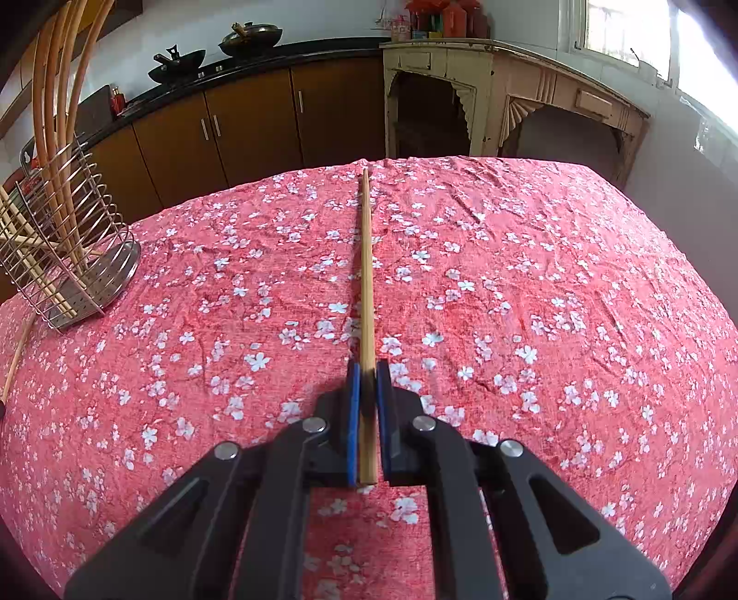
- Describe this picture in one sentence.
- A black gripper holds a thin wooden stick over a table with a red floral cloth, with a wire basket of sticks to the left and a kitchen counter and pale carved sideboard behind.
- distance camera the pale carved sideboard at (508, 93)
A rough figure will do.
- 41 centimetres
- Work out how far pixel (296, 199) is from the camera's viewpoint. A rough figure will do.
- 23 centimetres
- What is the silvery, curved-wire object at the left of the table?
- A wire basket holding sticks
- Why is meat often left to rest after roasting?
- Resting lets the juices settle back into the meat, so less is lost when it is cut.
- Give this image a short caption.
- Gripper holding a wooden stick in a kitchen
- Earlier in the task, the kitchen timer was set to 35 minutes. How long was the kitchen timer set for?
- 35 minutes
